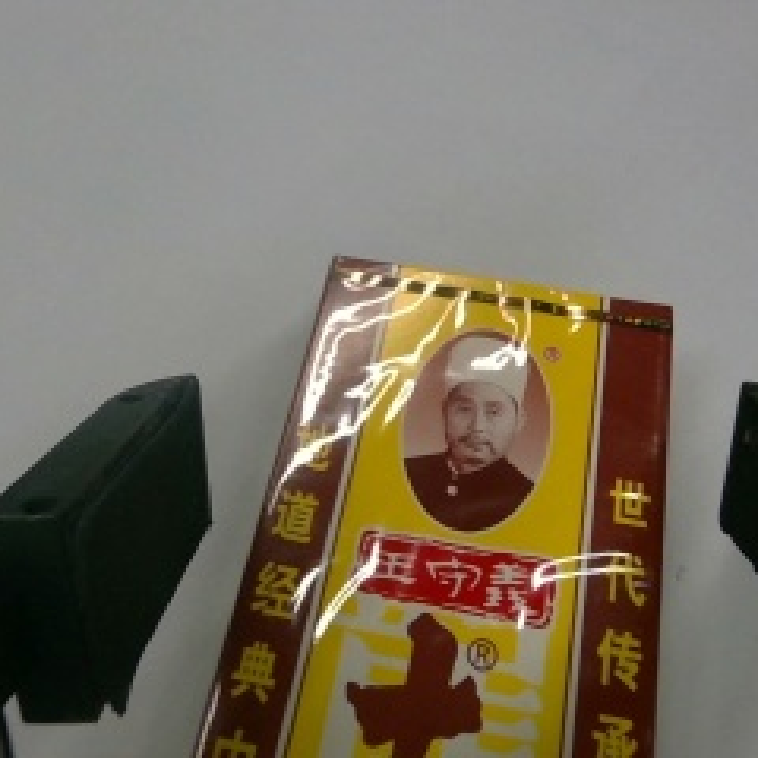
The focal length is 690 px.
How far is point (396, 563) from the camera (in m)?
0.097
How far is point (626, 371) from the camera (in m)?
0.108
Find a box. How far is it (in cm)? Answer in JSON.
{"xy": [440, 633], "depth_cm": 9.3}
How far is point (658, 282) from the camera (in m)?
0.142
